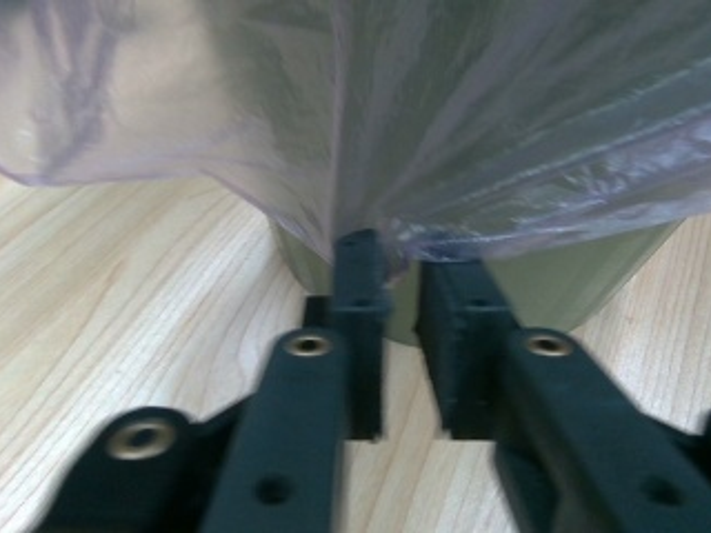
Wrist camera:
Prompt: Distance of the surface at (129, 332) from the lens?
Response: 18.5 cm

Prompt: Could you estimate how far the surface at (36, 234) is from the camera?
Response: 21.8 cm

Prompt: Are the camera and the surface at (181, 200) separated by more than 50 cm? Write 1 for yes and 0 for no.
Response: 0

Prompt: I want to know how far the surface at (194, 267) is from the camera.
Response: 20.4 cm

